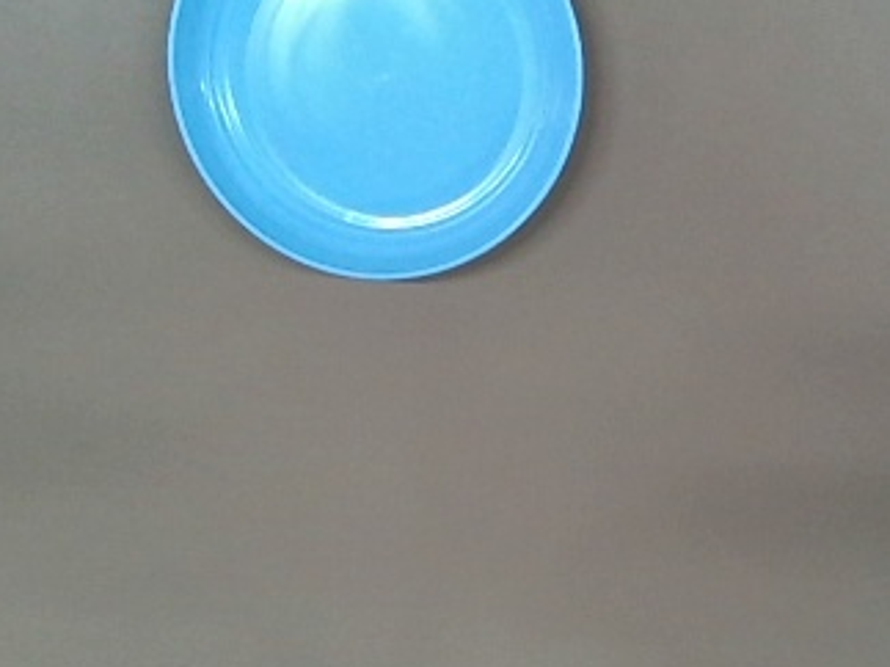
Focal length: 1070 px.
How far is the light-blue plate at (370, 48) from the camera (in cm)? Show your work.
Physical size ≈ 19.8 cm
Edges: (169, 66), (580, 66)
Apparent size = 580 - 169 = 411 px
Depth = focal length · physical size / apparent size = 1070 · 19.8 / 411 = 51.5 cm
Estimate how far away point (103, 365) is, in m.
0.571
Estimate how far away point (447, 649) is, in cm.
61.1
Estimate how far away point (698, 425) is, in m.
0.576
